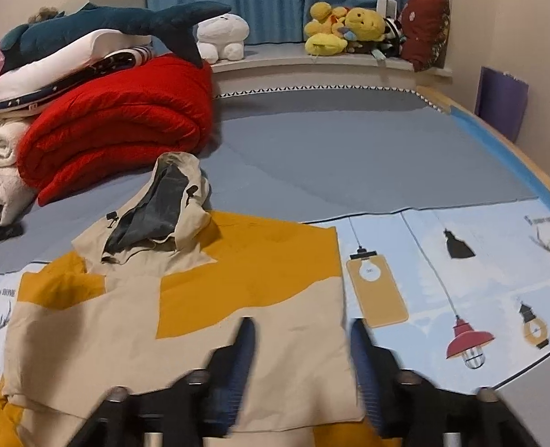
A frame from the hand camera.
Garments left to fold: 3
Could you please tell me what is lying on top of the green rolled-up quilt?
The rolled-up quilt is actually red, not green.
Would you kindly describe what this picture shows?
A robot gripper is in front of a cream and mustard garment laid on a bed-like surface, with folded bedding and plush toys in the background.
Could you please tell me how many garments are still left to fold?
3 garments
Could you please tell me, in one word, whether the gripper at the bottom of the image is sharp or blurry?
Blurry
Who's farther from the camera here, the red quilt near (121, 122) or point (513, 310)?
the red quilt near (121, 122)
